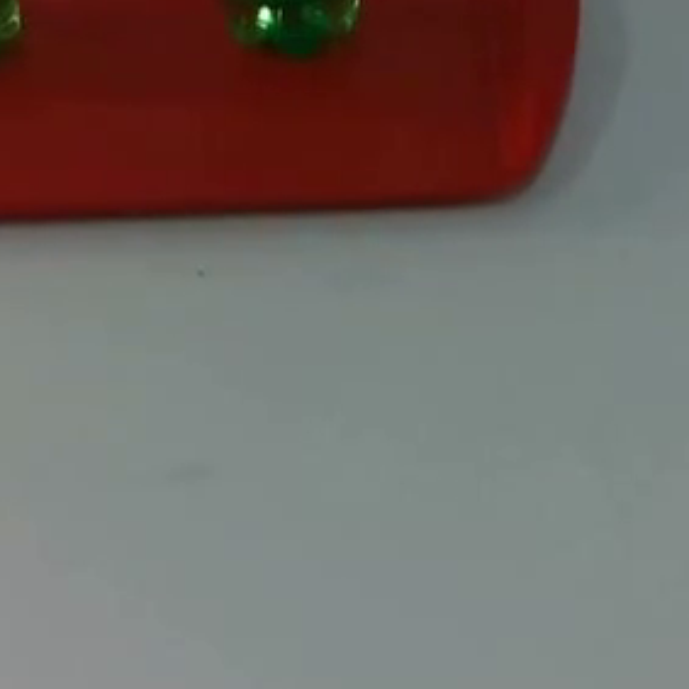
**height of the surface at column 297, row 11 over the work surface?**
Its height is 0.9 inches.

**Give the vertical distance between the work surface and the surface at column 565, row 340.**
It's 0.0 inches up.

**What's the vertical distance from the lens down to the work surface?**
It's 15.5 inches up.

